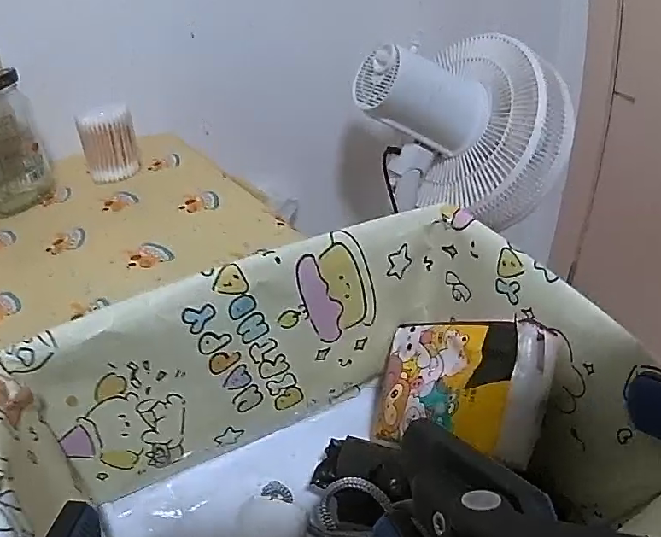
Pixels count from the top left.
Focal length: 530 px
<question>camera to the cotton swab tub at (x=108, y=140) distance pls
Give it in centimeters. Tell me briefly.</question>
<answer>Estimated at 48.3 centimetres.</answer>
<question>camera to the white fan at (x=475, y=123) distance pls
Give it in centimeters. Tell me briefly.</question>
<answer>Estimated at 64.5 centimetres.</answer>
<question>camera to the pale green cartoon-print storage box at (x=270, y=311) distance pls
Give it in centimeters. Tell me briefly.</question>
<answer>Estimated at 19.0 centimetres.</answer>
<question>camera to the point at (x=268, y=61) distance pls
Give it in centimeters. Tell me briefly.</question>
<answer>Estimated at 66.9 centimetres.</answer>
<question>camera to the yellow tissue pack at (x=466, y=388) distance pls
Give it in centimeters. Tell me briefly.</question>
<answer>Estimated at 17.6 centimetres.</answer>
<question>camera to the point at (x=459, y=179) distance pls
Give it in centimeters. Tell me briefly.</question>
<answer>Estimated at 66.1 centimetres.</answer>
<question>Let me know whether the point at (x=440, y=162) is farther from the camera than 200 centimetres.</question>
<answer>no</answer>
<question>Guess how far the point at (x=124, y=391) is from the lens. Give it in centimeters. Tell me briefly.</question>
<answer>The point at (x=124, y=391) sits about 16.7 centimetres away.</answer>
